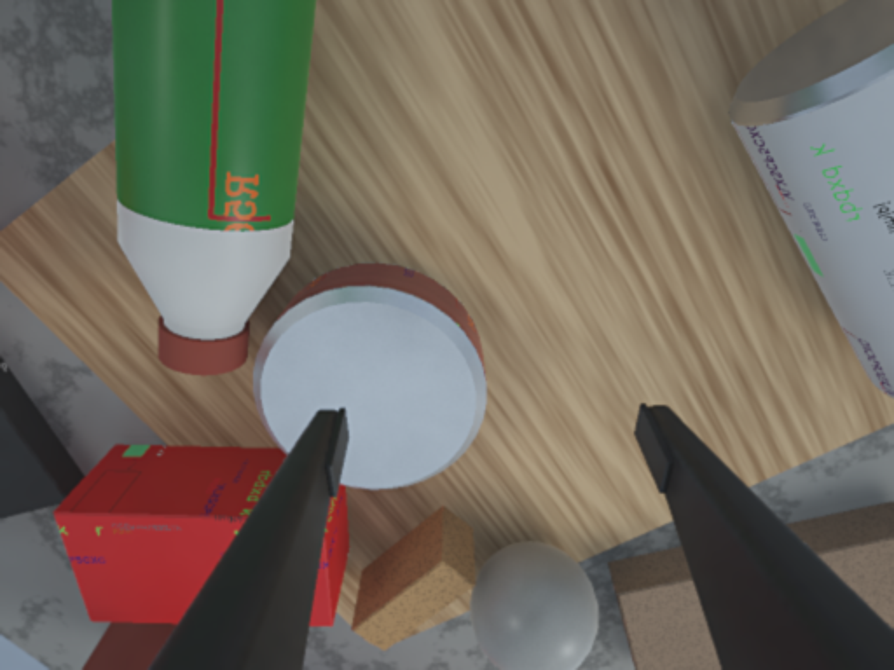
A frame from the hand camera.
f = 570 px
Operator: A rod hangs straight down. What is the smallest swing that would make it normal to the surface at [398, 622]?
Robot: about 0 deg
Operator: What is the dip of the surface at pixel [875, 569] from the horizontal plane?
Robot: about 0 deg
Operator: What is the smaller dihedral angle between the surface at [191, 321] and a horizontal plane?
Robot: about 26 deg
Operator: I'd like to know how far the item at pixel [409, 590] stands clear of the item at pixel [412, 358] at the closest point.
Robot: about 4 centimetres
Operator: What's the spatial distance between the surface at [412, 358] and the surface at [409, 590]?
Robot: about 11 centimetres
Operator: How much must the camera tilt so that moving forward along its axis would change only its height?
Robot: about 25 deg
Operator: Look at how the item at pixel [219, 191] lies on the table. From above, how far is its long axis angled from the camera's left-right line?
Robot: about 78 deg
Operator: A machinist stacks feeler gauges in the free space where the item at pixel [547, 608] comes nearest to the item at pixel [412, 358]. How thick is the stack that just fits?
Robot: about 6 centimetres
